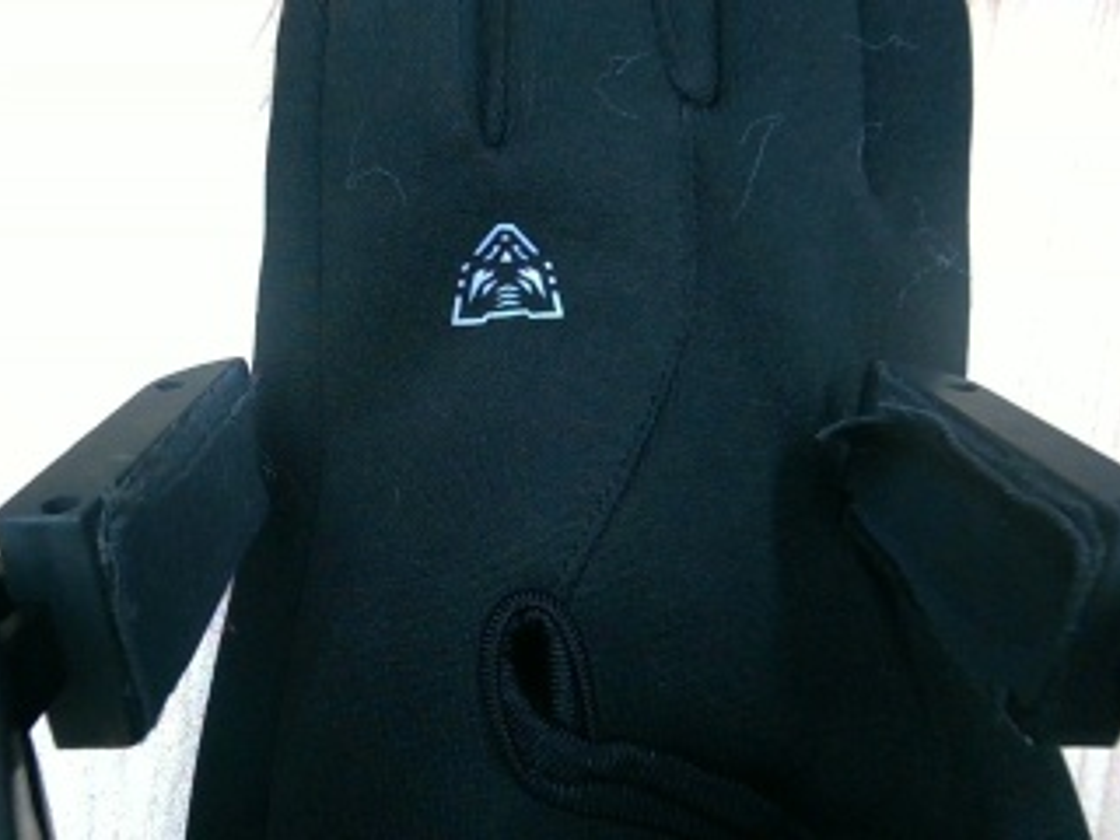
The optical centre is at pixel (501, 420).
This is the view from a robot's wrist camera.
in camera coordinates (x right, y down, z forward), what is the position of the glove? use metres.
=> (0.012, 0.005, 0.096)
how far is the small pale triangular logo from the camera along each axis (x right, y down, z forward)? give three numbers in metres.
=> (0.001, -0.019, 0.104)
